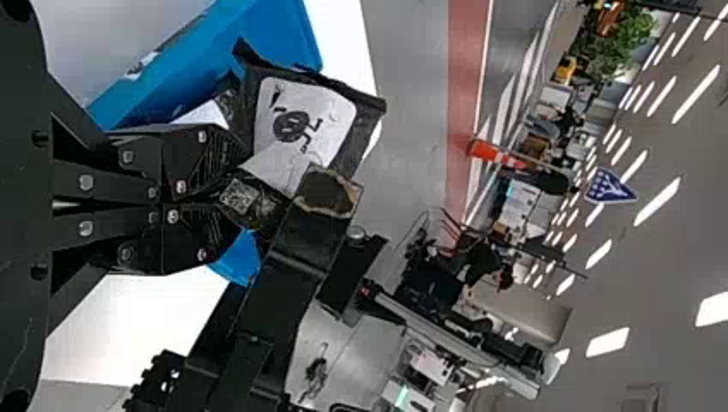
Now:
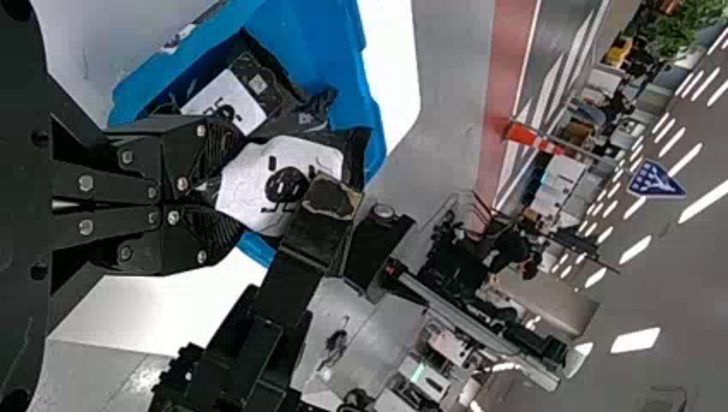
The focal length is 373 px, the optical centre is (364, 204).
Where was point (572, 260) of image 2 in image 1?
[542, 269]
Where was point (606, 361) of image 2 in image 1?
[583, 365]
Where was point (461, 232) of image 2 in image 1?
[433, 249]
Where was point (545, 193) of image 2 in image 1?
[511, 206]
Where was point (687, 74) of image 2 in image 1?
[627, 88]
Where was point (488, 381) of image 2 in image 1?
[473, 399]
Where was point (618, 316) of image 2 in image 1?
[591, 320]
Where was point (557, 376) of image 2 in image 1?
[536, 384]
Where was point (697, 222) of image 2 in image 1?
[651, 224]
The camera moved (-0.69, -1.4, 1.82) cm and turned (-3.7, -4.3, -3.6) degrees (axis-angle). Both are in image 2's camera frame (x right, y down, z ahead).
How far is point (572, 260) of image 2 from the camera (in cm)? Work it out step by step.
Same point in image 1: (542, 269)
Lens distortion: small
Without the rotation = (542, 269) rotated by (3.7, 4.3, 3.6) degrees = (572, 259)
Shift in y = 259 - 260 = -1 px, too small to triangulate
Depth by eye: about 771.5 cm
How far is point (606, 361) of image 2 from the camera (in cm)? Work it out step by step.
Same point in image 1: (583, 365)
Lens distortion: small
Without the rotation = (583, 365) rotated by (3.7, 4.3, 3.6) degrees = (605, 358)
Shift in y = 358 - 361 = -3 px, too small to triangulate
Depth by eye: about 454.3 cm
